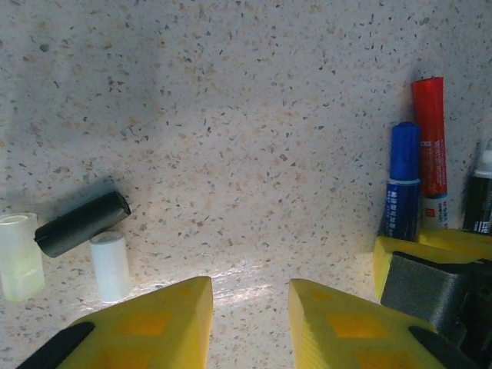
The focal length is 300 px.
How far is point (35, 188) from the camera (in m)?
0.133
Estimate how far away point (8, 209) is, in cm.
13.1
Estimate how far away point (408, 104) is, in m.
0.187
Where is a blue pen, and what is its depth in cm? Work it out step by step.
Pixel: (400, 224)
Edge pixels: (399, 238), (408, 122)
Span in the image = √((408 − 399)² + (238 − 122)²) = 116 px
Physical span ≈ 7.2 cm
Depth = focal length × physical span ÷ span in the image = 300 × 7.2 ÷ 116 = 18.6 cm
